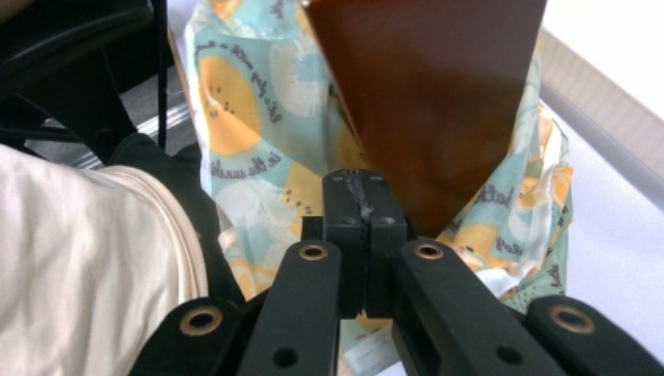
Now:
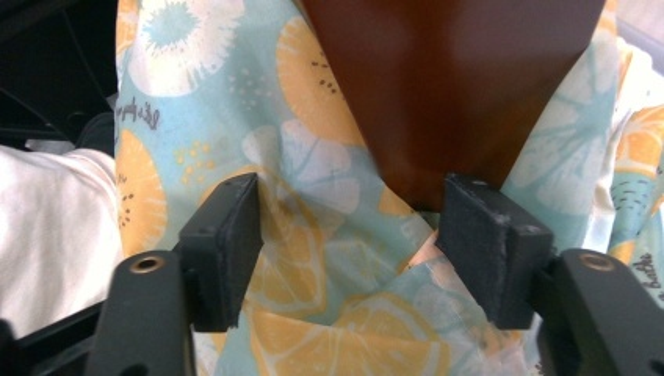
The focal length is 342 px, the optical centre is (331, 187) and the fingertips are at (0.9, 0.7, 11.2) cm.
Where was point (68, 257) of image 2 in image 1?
[133, 259]
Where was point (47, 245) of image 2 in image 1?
[121, 249]
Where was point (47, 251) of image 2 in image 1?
[121, 254]
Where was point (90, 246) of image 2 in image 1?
[148, 250]
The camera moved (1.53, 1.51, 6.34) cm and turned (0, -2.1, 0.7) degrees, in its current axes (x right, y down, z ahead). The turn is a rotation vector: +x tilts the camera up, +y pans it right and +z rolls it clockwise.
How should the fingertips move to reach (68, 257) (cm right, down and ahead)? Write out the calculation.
In image 1: (133, 259)
Lens distortion: small
Corrected for the turn = (133, 259) rotated by (0, 2.1, -0.7) degrees = (150, 260)
Parallax in x = 150 - 68 = 82 px
Pixels from centre = 150 - 331 = -181 px
Depth = (focal length × move right - pixels from centre × move ahead) / parallax = (342 × 1.53 - (-181) × 6.34) / 82 = (523.26 - (-1147.54)) / 82 = 1670.8 / 82 = 20.4 cm
Right of the camera ≈ -15.9 cm
Down from the camera ≈ 4.2 cm
From the fingertips = (right, down, depth) - fingertips = (-15.9, 4.2, 20.4) - (0.9, 0.7, 11.2) = (-16.8, 3.5, 9.2) cm
Is that point where the fingertips would close? no
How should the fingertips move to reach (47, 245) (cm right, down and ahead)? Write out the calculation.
In image 1: (121, 249)
Lens distortion: small
Corrected for the turn = (121, 249) rotated by (0, 2.1, -0.7) degrees = (139, 250)
Parallax in x = 139 - 47 = 92 px
Pixels from centre = 139 - 331 = -192 px
Depth = (focal length × move right - pixels from centre × move ahead) / parallax = (342 × 1.53 - (-192) × 6.34) / 92 = (523.26 - (-1217.28)) / 92 = 1740.54 / 92 = 18.9 cm
Right of the camera ≈ -15.9 cm
Down from the camera ≈ 3.2 cm
From the fingertips = (right, down, depth) - fingertips = (-15.9, 3.2, 18.9) - (0.9, 0.7, 11.2) = (-16.8, 2.5, 7.7) cm
Is that point where the fingertips would close? no
